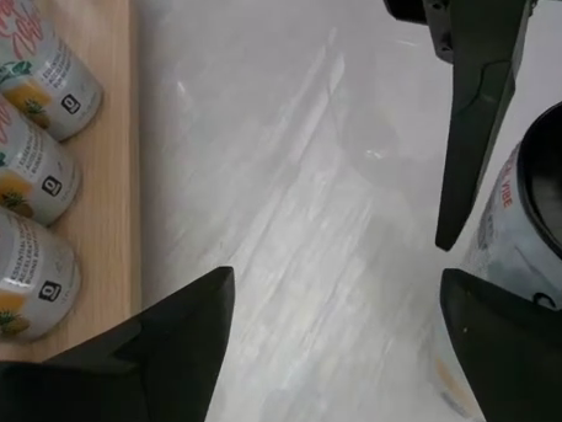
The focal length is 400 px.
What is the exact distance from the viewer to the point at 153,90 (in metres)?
0.311

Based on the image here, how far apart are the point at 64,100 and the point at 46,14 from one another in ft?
0.413

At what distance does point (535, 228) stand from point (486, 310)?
20mm

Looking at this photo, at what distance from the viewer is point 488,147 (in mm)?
112

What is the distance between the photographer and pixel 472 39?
0.107 meters

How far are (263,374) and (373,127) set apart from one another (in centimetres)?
17.0

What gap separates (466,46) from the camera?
108 millimetres

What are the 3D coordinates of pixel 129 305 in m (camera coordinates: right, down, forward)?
(-0.077, 0.048, 0.206)

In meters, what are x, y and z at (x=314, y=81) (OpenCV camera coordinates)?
(0.025, -0.094, 0.290)

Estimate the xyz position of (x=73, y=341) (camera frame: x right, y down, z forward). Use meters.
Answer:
(-0.101, 0.064, 0.198)

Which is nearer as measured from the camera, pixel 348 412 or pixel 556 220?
pixel 556 220

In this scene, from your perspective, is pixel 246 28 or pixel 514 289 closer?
pixel 514 289

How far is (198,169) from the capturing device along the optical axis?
0.276 metres

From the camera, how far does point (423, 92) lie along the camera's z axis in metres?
0.272

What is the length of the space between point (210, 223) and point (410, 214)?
12.5cm

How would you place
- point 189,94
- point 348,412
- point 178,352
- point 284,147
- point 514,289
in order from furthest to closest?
point 189,94
point 284,147
point 348,412
point 514,289
point 178,352

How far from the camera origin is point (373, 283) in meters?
0.226

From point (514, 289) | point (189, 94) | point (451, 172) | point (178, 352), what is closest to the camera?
point (178, 352)

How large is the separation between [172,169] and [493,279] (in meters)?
0.226

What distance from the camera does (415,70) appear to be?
28.0 centimetres

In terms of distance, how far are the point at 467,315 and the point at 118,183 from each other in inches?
7.93

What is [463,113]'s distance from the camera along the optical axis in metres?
0.113

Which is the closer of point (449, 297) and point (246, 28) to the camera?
point (449, 297)
